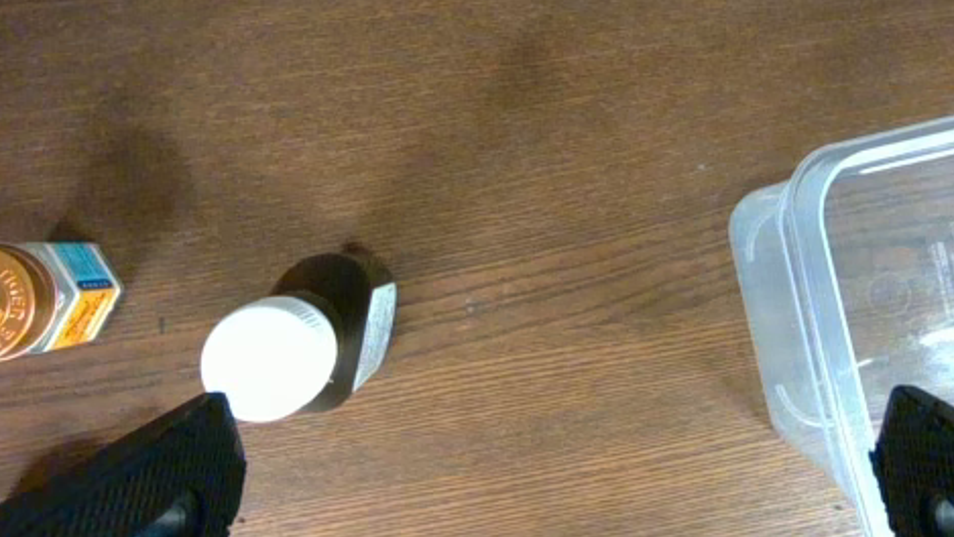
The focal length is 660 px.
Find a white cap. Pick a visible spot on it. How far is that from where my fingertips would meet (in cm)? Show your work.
Where the fingertips would meet: pixel (558, 426), depth: about 9.5 cm
White cap: pixel (271, 344), depth: about 16.5 cm
Ahead = object depth - fingertip depth = 16.5 - 9.5 = 7.0 cm
Right of the fingertips: about -7.3 cm
Down from the fingertips: about 0.4 cm
Distance = sqrt(ahead^2 + right^2 + down^2) = sqrt(7.0^2 + (-7.3)^2 + 0.4^2) = 10.1 cm
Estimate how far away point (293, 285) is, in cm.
20.1
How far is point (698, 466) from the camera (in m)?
0.282
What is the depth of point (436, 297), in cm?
27.9
